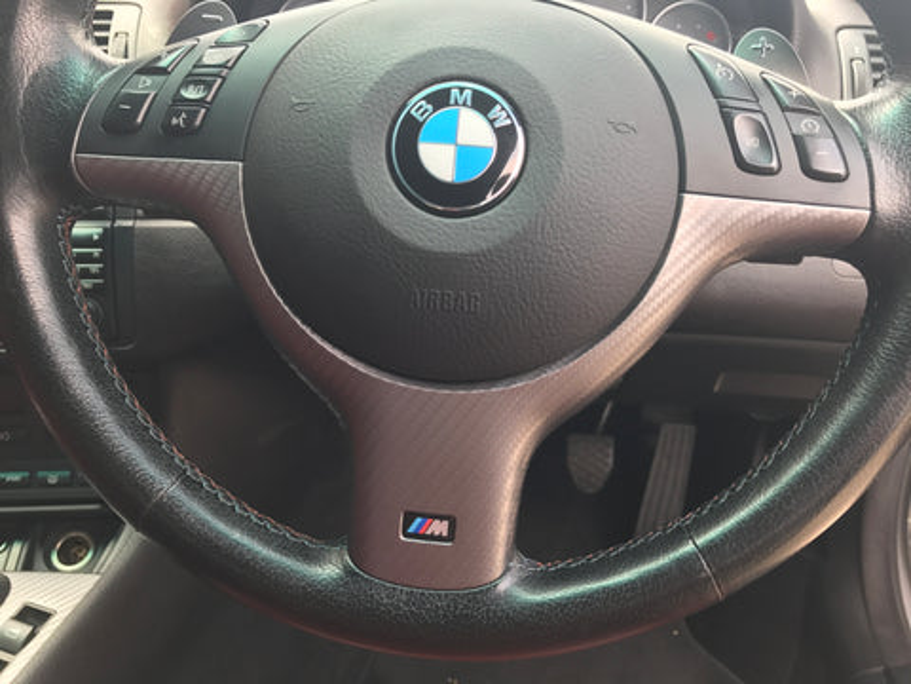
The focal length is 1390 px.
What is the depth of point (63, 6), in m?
0.520
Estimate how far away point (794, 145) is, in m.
0.494
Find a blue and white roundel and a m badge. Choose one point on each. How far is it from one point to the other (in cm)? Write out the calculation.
Blue and white roundel: at (456, 145), depth: about 47.5 cm
M badge: at (427, 527), depth: about 47.3 cm
Offset across the image: about 13.1 cm
Depth offset = 47.5 - 47.3 = 0.2 cm
Straight-line distance = sqrt(offset across the image^2 + depth offset^2) = sqrt(13.1^2 + 0.2^2) = 13.1 cm
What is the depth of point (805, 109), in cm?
50.2
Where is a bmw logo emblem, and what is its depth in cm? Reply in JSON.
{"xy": [456, 149], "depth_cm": 47.5}
